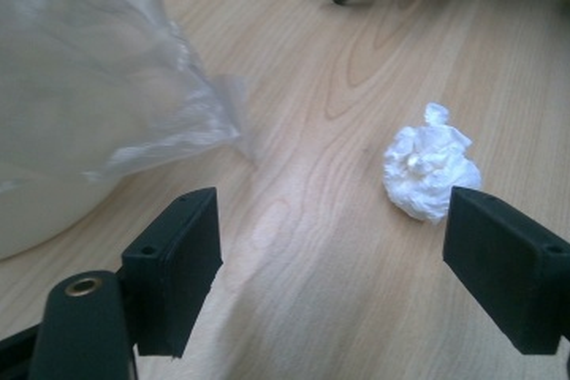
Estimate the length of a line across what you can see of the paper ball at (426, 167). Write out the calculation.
Physical size ~ 3.8 cm
Edges: (390, 198), (465, 136)
Size in the image = sqrt((465 - 390)**2 + (198 - 136)**2) = 97 px
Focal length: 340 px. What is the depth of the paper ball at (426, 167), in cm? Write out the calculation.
Distance from the camera = focal length * physical size / size in the image = 340 * 3.8 / 97 = 13.3 cm
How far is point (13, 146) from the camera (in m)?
0.084
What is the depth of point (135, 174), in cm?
15.5
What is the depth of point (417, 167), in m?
0.135
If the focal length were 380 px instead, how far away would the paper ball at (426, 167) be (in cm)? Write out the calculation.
Distance from the camera = focal length * physical size / size in the image = 380 * 3.8 / 97 = 14.9 cm
